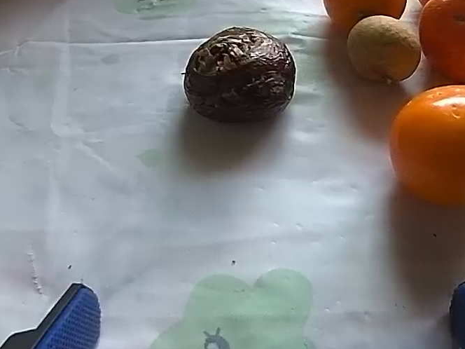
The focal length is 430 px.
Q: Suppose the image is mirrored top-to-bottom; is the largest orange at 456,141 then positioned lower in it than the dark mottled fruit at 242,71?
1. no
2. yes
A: 1
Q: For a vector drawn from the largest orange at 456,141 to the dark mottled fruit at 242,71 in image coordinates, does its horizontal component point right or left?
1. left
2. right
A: 1
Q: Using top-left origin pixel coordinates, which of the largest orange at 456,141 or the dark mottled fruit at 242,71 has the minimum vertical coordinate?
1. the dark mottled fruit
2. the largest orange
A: 1
